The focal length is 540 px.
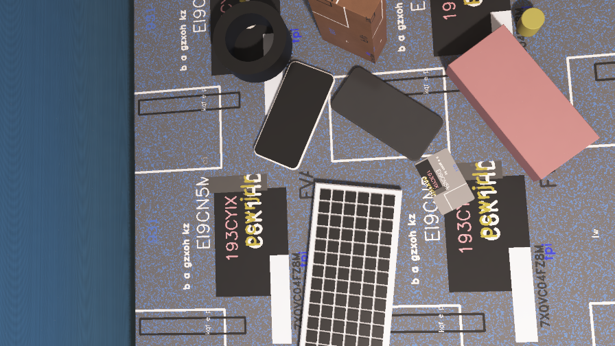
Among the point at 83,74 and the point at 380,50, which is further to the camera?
the point at 83,74

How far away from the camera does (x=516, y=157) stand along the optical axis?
76.9cm

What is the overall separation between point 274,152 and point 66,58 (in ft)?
1.192

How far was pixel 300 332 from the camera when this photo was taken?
2.600 feet

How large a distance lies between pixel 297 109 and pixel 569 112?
15.24 inches

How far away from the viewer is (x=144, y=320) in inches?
33.26

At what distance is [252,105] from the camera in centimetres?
85.2

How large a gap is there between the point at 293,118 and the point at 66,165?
361mm

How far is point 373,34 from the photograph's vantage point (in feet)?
2.322

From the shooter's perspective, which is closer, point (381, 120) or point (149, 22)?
point (381, 120)

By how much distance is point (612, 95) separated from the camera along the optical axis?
769 mm

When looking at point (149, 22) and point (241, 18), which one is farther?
point (149, 22)

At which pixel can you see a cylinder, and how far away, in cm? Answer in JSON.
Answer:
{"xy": [530, 22], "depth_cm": 76.5}

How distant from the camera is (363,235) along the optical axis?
78.8 centimetres

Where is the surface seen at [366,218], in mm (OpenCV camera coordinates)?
(87, 67, 793)

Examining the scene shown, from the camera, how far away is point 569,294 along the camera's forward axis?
0.752 m

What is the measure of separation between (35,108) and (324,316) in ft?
1.687

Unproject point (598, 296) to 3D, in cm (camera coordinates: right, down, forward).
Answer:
(40.5, 17.1, 74.6)

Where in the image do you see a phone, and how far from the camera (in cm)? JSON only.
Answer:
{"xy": [386, 113], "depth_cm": 80.9}
